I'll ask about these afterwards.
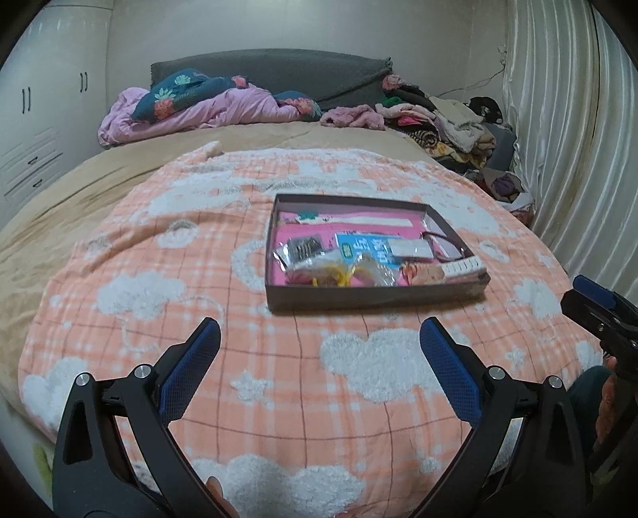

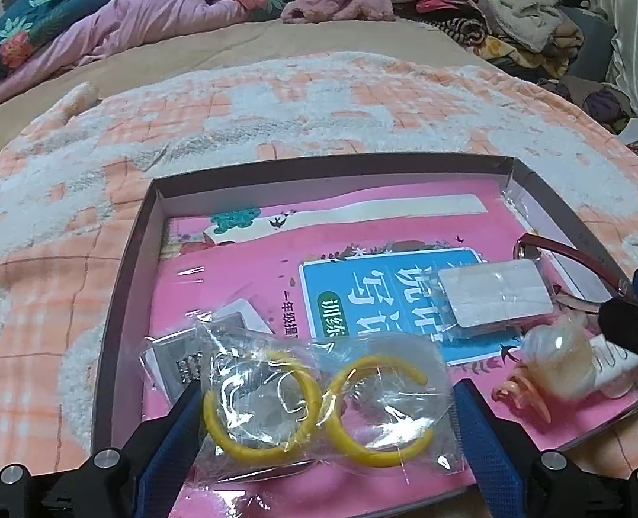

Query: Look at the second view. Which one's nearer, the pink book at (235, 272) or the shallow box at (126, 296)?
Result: Looks like the shallow box.
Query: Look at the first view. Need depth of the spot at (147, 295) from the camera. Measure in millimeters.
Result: I'd say 252 millimetres.
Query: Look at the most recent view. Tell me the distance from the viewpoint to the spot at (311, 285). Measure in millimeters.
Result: The depth is 212 millimetres.
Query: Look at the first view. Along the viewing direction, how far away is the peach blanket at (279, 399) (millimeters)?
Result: Somewhere near 190 millimetres.
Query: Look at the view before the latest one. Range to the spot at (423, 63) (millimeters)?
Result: Depth: 1625 millimetres.
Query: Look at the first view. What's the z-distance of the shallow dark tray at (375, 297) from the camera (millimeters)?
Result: It's 267 millimetres away.
